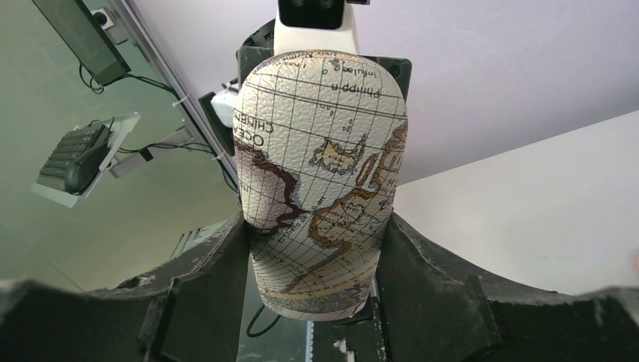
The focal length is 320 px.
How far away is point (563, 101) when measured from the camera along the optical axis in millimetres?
733

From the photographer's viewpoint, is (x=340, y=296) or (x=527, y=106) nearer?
(x=340, y=296)

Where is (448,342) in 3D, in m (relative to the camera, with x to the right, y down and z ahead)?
(0.026, 0.033, 0.067)

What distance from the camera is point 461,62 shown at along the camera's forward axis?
2.284 ft

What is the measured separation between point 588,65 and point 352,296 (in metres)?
0.829

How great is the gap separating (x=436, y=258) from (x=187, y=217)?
1.088 m

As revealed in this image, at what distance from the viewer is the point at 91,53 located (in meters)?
0.586

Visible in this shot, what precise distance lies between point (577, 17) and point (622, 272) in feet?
1.664

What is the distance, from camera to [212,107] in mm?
511

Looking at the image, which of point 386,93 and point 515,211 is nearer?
point 386,93

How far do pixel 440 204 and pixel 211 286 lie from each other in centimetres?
66.2

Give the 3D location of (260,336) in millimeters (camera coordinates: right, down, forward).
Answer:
(-112, 280, 583)

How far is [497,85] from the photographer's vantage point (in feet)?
2.359

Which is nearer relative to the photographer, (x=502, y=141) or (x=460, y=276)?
(x=460, y=276)

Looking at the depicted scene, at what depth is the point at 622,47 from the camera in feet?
2.200

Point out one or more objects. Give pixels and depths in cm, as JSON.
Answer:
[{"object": "case", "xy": [324, 151], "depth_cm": 10.6}]

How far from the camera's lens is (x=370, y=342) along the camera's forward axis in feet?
1.622

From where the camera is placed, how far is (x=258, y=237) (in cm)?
13.3
